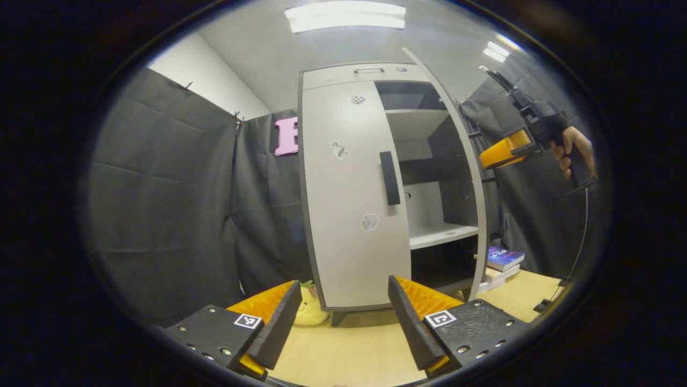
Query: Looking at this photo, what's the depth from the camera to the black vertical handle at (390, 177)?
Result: 40.3 centimetres.
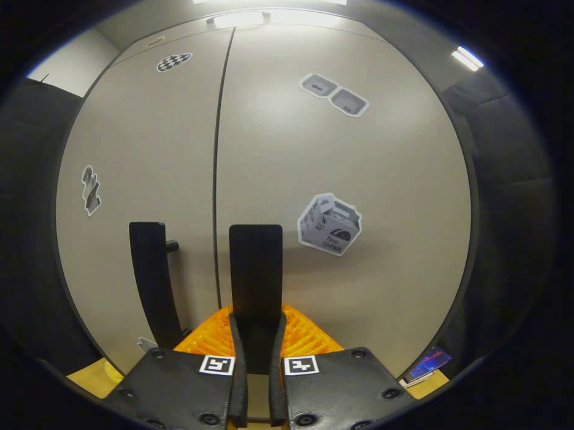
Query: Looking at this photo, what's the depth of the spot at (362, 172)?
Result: 14.2 centimetres.
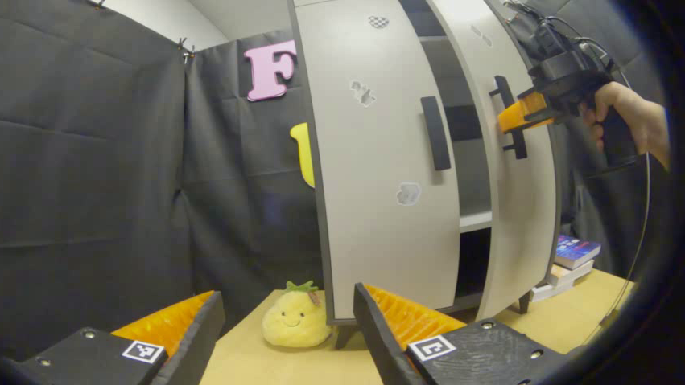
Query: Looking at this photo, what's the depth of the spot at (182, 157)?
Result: 98.8 centimetres.
